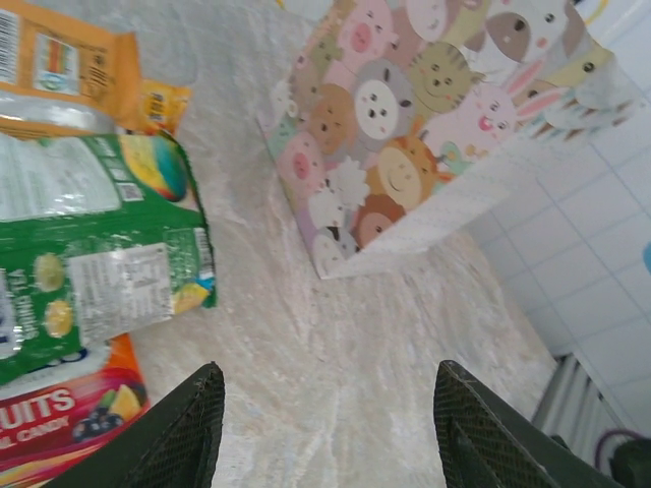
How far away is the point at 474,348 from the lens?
0.480 meters

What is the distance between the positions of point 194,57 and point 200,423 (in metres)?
0.455

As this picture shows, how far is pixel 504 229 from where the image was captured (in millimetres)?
676

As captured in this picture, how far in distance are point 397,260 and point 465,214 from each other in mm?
82

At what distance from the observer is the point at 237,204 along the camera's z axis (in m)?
0.364

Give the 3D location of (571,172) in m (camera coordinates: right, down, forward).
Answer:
(0.374, -0.112, 0.599)

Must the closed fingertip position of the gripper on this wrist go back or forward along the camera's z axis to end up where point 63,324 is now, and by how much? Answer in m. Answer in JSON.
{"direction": "forward", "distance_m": 0.103}

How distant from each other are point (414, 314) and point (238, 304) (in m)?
0.214

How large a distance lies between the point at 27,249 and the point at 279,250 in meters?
0.203

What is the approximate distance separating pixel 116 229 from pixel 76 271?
3.1 centimetres

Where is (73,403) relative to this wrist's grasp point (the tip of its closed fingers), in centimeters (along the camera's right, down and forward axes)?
(-12.4, 4.4, 9.8)

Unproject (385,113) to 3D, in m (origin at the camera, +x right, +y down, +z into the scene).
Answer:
(0.047, -0.103, 0.308)

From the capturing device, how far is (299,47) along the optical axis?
2.034 feet

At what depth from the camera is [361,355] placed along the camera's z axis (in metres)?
0.362

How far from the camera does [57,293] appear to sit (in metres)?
0.198

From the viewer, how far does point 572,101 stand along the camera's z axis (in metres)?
0.242

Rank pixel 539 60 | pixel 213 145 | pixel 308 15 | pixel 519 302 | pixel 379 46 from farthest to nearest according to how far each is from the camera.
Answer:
pixel 308 15 > pixel 519 302 > pixel 213 145 > pixel 379 46 > pixel 539 60

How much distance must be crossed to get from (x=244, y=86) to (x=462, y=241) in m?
0.385

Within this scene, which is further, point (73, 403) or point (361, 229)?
point (361, 229)

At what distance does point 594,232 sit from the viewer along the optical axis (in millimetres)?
596

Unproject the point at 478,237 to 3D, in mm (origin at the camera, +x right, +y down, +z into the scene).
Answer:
(273, -15, 704)

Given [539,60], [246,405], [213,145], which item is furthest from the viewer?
[213,145]

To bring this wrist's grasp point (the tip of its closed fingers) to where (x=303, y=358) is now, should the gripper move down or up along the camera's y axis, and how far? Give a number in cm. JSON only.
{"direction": "down", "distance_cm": 5.8}

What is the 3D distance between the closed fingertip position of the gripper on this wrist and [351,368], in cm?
26.2

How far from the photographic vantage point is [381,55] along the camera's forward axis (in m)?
0.305

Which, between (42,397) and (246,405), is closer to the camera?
(42,397)

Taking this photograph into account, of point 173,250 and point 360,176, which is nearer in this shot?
point 173,250
